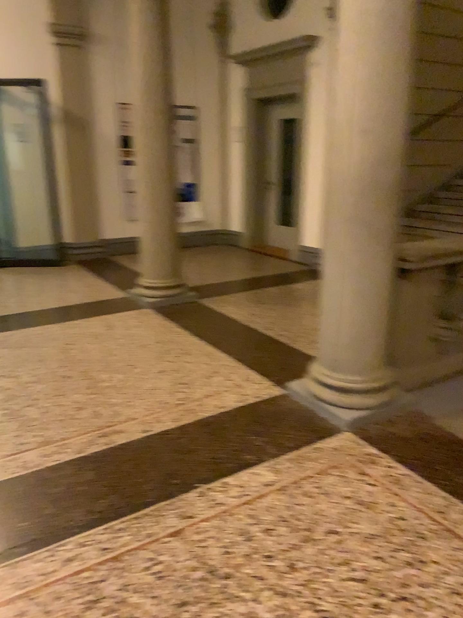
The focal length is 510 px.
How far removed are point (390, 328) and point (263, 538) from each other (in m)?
1.35

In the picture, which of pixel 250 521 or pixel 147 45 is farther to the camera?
pixel 147 45

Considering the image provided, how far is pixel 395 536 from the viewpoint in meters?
2.01

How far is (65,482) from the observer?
2346 millimetres

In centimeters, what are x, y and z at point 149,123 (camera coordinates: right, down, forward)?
(-75, -166, 475)

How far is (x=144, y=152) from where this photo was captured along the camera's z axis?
15.9 ft

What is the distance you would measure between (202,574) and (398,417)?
1.46 meters

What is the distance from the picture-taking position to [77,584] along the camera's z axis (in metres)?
1.80

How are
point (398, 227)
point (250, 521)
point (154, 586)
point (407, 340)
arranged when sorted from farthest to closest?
point (407, 340)
point (398, 227)
point (250, 521)
point (154, 586)

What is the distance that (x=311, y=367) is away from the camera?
10.9 ft

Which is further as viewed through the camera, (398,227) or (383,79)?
(398,227)

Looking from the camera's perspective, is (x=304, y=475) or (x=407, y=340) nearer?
(x=304, y=475)

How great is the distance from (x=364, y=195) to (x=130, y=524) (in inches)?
74.3

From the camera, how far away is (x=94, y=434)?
275 cm

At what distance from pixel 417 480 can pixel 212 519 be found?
0.96 metres

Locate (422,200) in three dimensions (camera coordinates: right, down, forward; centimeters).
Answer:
(96, -51, 258)

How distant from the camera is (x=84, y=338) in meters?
4.17

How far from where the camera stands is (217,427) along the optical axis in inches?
111

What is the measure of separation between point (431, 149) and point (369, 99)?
15.4 inches

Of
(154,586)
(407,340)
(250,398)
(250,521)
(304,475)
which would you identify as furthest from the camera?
(250,398)

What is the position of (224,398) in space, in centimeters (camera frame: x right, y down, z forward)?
(-4, 59, 314)

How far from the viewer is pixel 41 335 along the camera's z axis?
4.24m

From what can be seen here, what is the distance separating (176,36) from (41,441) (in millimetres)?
3653
